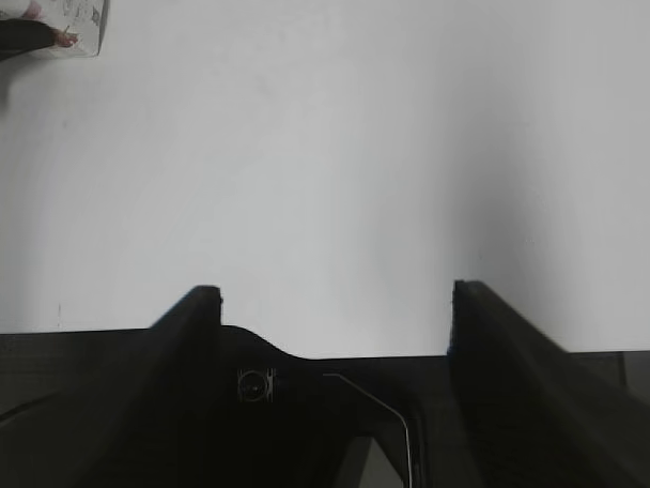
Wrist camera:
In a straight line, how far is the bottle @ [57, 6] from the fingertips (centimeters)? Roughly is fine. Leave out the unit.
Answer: 35
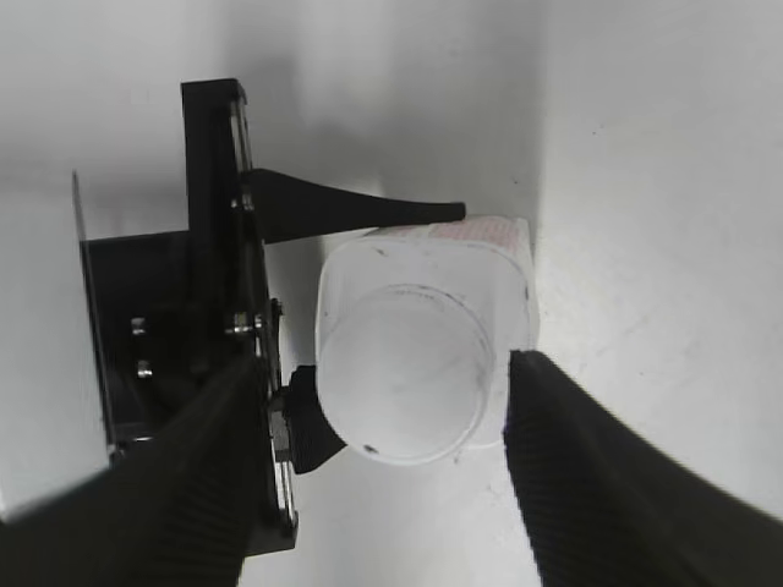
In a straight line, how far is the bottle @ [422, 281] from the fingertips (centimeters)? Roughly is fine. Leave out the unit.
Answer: 3
